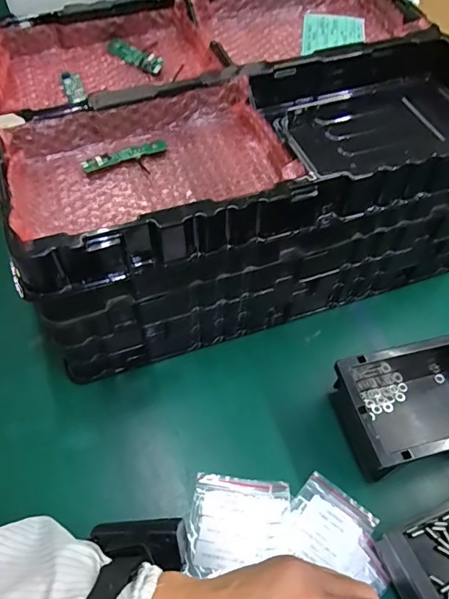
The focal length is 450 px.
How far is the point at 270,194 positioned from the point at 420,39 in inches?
11.46

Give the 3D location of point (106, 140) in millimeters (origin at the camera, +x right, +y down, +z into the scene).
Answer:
(-111, -146, 448)

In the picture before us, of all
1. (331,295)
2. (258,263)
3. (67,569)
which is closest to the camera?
(67,569)

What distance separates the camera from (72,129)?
0.431 m

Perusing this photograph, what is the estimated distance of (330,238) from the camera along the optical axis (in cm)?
41.9

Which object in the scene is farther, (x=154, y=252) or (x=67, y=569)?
(x=154, y=252)

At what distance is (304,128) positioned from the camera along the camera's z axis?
0.515 meters

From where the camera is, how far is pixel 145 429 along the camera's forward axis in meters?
0.434

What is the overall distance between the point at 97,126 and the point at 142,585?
382 millimetres

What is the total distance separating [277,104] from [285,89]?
0.016 meters

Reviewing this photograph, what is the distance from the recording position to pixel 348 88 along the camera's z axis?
509mm

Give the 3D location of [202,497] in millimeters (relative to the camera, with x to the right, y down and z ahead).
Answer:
(-20, 178, 387)

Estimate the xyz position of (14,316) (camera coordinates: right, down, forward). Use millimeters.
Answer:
(-228, 20, 493)

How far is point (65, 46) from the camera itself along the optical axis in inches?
21.32

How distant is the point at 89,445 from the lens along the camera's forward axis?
0.423 meters

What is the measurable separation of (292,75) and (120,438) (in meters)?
0.393

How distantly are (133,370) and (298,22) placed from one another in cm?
46.2

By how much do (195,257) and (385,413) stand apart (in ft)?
0.802

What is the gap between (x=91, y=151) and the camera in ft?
1.476

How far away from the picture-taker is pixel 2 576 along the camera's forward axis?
0.282 meters

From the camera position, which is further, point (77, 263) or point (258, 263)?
point (258, 263)

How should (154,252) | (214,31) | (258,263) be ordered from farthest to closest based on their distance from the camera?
(214,31) → (258,263) → (154,252)

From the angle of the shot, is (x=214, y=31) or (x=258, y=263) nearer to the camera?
(x=258, y=263)
